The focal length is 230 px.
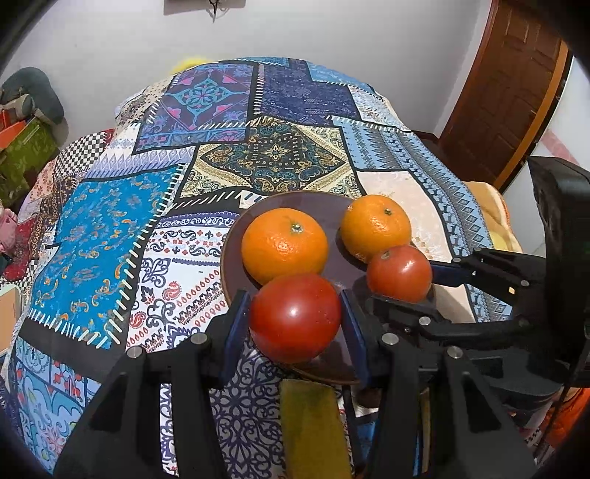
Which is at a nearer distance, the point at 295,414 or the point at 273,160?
the point at 295,414

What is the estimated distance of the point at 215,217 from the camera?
204 millimetres

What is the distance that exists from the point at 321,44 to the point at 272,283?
142.9 cm

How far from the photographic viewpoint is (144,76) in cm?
75.8

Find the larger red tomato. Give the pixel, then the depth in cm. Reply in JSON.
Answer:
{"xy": [295, 316], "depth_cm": 9.4}

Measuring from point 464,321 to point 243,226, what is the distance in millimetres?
246

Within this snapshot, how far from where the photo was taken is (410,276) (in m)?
0.132

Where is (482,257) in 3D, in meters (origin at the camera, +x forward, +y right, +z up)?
(0.135, 0.148, -0.016)

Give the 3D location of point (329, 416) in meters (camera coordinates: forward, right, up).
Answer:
(0.098, 0.018, -0.101)

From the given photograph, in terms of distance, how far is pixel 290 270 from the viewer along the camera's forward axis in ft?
0.490

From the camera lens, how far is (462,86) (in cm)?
125.9

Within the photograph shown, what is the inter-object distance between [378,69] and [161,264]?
168.7cm

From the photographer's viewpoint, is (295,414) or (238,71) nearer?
(295,414)

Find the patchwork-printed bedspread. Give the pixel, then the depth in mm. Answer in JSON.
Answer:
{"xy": [110, 228], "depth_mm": 193}

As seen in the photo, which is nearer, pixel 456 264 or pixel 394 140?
pixel 456 264

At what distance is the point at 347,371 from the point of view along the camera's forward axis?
13.2 centimetres

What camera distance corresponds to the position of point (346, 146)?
1.128 ft

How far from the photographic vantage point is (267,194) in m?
0.245

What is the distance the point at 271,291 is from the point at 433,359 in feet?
0.249
